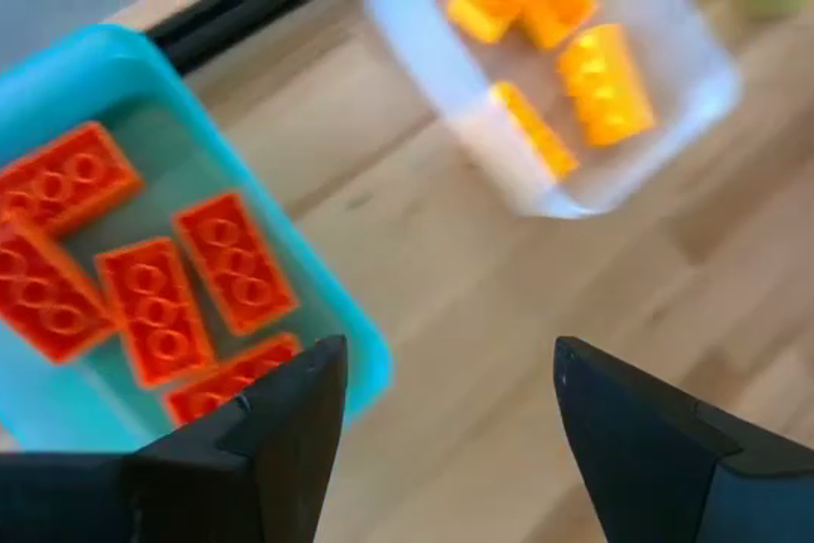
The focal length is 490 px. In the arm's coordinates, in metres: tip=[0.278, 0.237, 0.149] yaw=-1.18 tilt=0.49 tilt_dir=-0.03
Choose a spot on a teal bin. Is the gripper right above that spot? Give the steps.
Teal bin: at (336, 315)
Spot straight below the gripper: (387, 342)
Error right in the image: about -0.019 m
Error up in the image: about 0.012 m
Image right, in the arm's axes = (cos(yaw), sin(yaw)) = (cos(-1.18), sin(-1.18)) = (0.381, -0.925)
Image up, in the arm's axes = (-sin(yaw), cos(yaw)) = (0.925, 0.381)
Move = error right * image right + error up * image up = -0.019 * (0.381, -0.925) + 0.012 * (0.925, 0.381) = (0.004, 0.022) m
New position = tip + move = (0.278, 0.237) + (0.004, 0.022) = (0.282, 0.259) m
Length of the move = sqrt(0.004^2 + 0.022^2) = 0.022 m
Lined up (within 0.02 m)? 0.022 >= 0.02, so no
